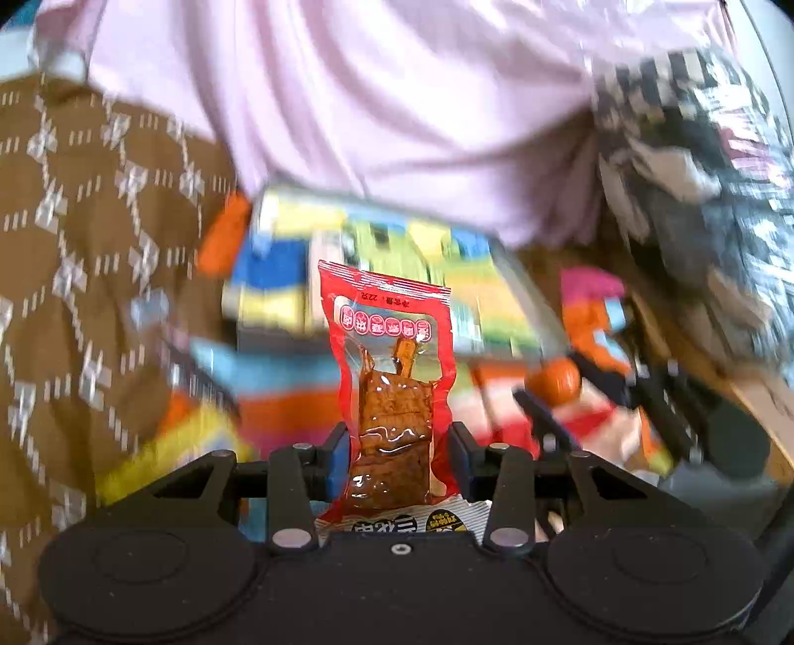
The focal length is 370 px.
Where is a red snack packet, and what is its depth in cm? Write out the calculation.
Pixel: (390, 325)
Edges: (384, 275), (402, 507)
Size in the image = √((402 − 384)² + (507 − 275)²) = 233 px
Actual size ≈ 9.9 cm
Distance from the camera = focal length × actual size / size in the image = 370 × 9.9 / 233 = 15.7 cm
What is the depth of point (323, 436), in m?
0.271
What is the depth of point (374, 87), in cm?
38.3
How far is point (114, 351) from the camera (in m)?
0.205
